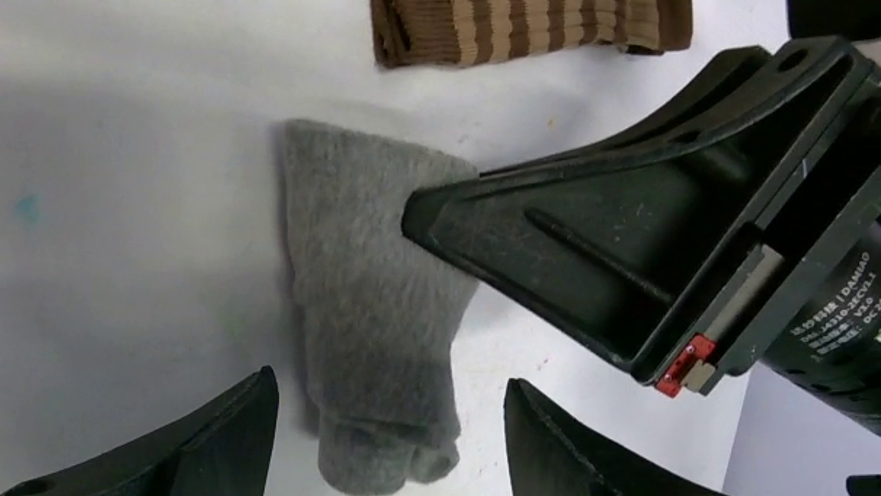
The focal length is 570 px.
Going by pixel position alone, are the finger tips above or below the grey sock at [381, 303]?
Below
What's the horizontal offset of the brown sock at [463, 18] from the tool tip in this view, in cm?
2.1 cm right
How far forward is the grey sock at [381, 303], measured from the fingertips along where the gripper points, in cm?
Approximately 3.1 cm
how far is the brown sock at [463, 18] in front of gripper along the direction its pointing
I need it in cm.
Approximately 11.6 cm
